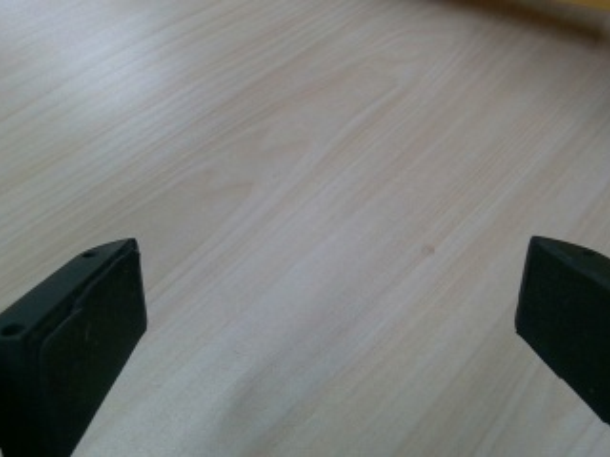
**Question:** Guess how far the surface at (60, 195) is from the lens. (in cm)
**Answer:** 20.3

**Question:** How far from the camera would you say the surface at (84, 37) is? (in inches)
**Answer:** 10.2

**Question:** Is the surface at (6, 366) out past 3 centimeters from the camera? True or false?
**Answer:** true

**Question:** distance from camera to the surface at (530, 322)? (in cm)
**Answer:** 9.4

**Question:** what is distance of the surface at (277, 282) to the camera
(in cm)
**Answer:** 18.8

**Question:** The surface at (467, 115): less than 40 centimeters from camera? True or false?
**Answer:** true

